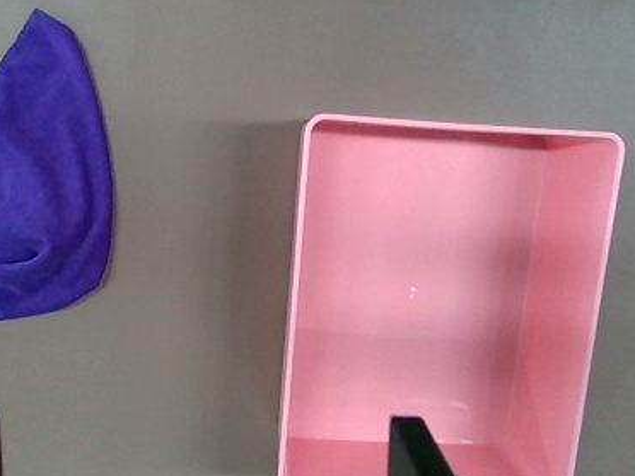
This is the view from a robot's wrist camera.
Input: Please determine how far apart pixel (536, 292) and the cloth at pixel (29, 195) are. Use m. Format: JSON
Output: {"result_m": 0.456}
Input: I'm wondering how far pixel (226, 123) is from pixel (415, 207). Use m. Format: JSON
Output: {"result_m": 0.184}
Input: distance from camera to pixel (233, 261), in m? Format: JSON
Output: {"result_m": 0.595}
Input: Along the viewing direction, how far away is the cloth at pixel (29, 195), in m? Format: JSON
Output: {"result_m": 0.539}
Input: camera to pixel (453, 360) distance pls
Use m. Format: JSON
Output: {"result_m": 0.640}
Input: Camera distance of pixel (415, 207), in m? Format: JSON
Output: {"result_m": 0.602}
Input: What depth does the camera see pixel (519, 23) at, in m? Format: JSON
Output: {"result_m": 0.580}
